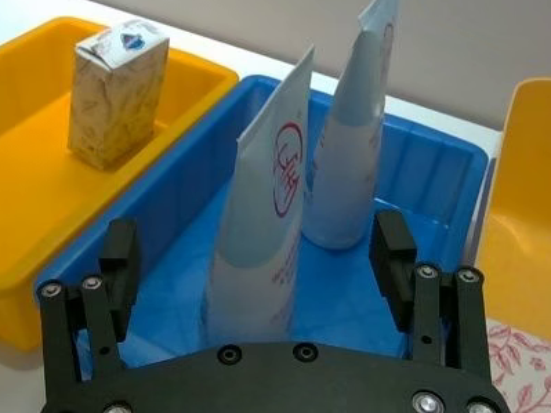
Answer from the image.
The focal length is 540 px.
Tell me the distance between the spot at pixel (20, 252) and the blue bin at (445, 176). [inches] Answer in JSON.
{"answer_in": 11.2}

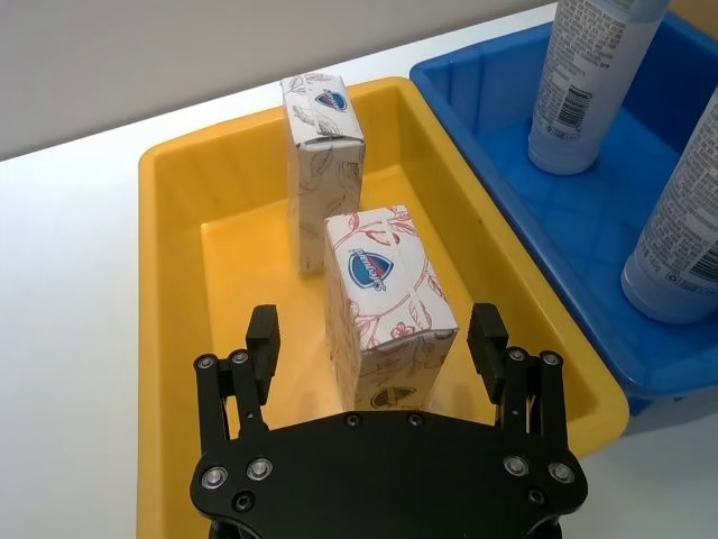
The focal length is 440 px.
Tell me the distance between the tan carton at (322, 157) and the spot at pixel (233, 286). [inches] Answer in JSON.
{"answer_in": 5.1}

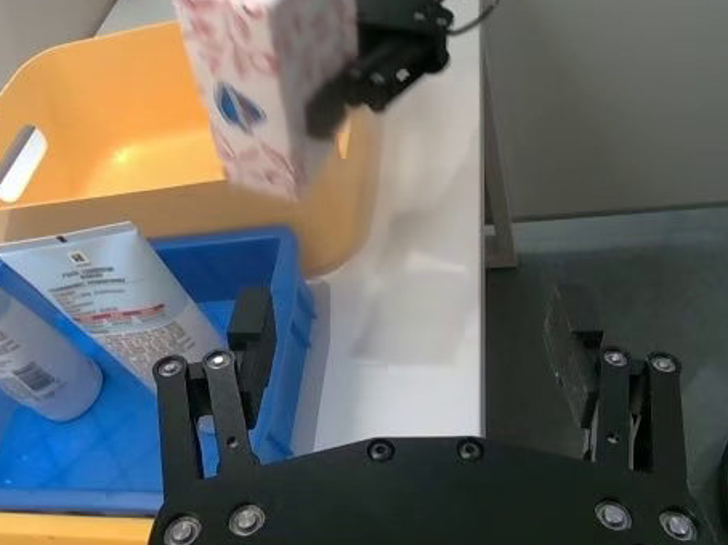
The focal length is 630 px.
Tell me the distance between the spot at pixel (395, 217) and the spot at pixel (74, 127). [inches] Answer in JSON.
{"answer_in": 14.0}

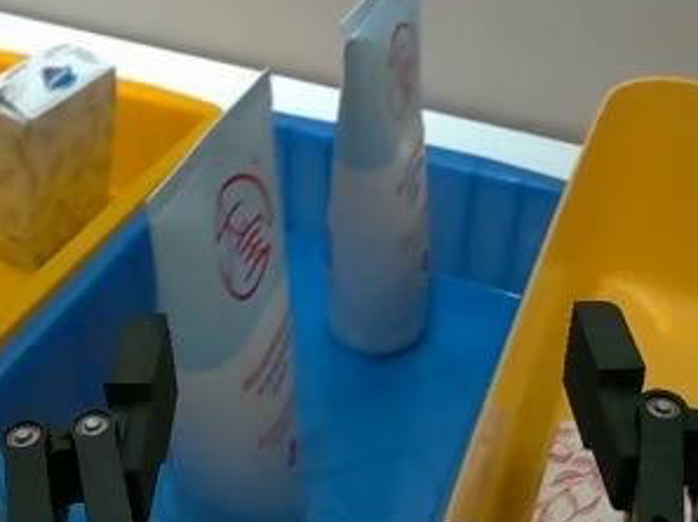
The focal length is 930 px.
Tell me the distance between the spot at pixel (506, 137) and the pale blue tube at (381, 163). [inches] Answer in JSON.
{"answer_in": 9.8}

